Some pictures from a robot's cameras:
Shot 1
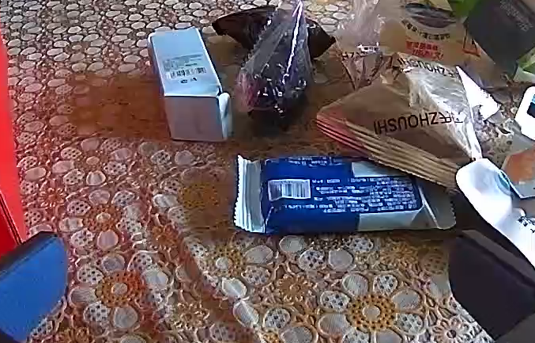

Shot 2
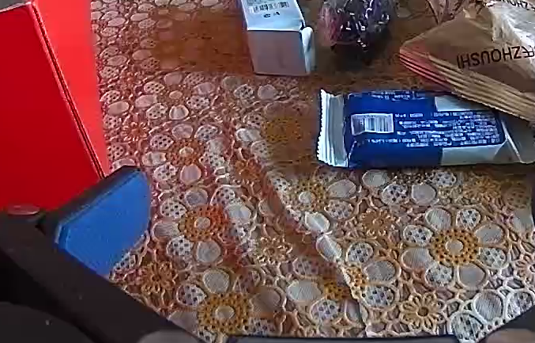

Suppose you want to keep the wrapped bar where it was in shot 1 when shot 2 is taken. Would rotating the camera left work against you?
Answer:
yes
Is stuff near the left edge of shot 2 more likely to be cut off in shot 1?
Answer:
yes
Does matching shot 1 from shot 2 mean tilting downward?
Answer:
no
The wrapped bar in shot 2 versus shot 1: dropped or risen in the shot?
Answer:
risen
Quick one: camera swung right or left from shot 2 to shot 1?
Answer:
right
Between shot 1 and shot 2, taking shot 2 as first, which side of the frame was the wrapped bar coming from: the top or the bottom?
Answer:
the top
